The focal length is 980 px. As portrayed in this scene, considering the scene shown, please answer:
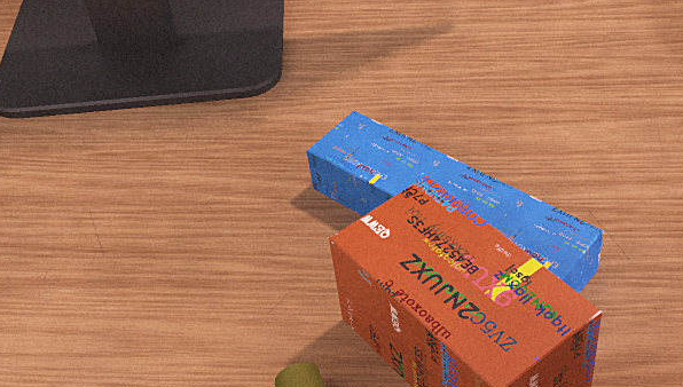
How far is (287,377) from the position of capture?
1.702 feet

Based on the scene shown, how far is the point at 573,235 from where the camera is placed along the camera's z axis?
550mm

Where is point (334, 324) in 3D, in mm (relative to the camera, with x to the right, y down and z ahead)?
(-4, 76, 570)

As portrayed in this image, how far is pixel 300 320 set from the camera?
0.574m

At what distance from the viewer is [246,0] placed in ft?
2.600

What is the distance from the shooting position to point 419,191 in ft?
1.759

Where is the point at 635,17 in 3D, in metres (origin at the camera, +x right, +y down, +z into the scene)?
(0.225, -0.135, 0.742)

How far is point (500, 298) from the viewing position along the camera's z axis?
480 millimetres

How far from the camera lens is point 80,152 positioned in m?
0.698

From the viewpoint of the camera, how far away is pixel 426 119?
685mm

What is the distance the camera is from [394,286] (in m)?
0.492
